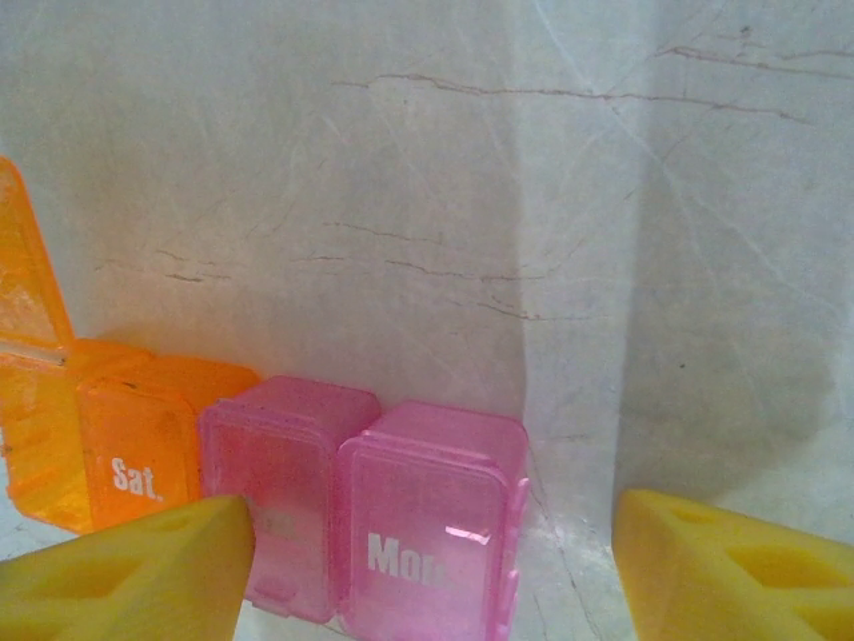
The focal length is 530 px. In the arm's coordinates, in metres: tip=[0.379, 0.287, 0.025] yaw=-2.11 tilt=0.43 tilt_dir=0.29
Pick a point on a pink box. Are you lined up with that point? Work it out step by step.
Pink box: at (271, 440)
Going straight down, the gripper lands at: (429, 520)
Error right in the image ≈ -0.022 m
Error up in the image ≈ 0.018 m
Image right, in the arm's axes = (cos(yaw), sin(yaw)) = (cos(-2.11), sin(-2.11)) = (-0.513, -0.858)
Image up, in the arm's axes = (-sin(yaw), cos(yaw)) = (0.858, -0.513)
Move = error right × image right + error up × image up = -0.022 × (-0.513, -0.858) + 0.018 × (0.858, -0.513) = (0.027, 0.010) m
Target = tip + move = (0.379, 0.287) + (0.027, 0.010) = (0.406, 0.297) m
Length of the move = √(0.027² + 0.010²) = 0.029 m
Lined up (within 0.02 m)? 0.029 ≥ 0.02, so no
